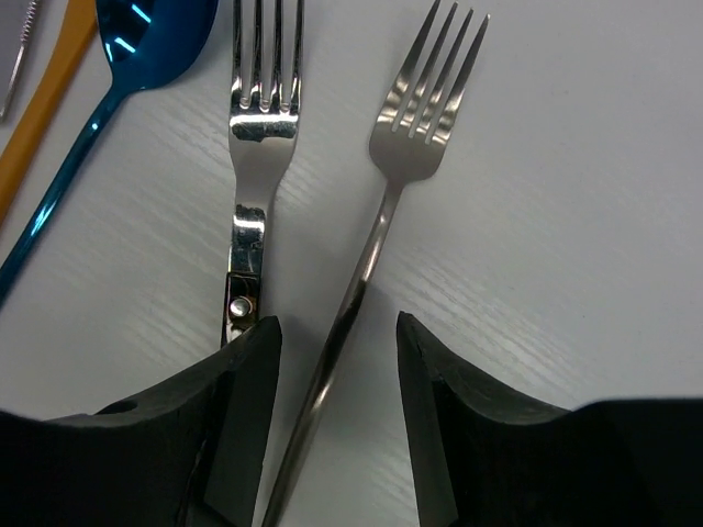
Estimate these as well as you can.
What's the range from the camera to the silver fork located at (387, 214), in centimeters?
15.8 centimeters, roughly.
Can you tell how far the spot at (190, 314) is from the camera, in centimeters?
The camera is 15.7 centimeters from the spot at (190, 314).
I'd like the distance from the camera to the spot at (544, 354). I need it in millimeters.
Roughly 169 millimeters.
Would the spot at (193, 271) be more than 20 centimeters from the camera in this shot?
no
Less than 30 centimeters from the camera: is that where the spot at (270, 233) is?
yes
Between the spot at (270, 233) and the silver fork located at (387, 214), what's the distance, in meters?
The distance is about 0.043 meters.
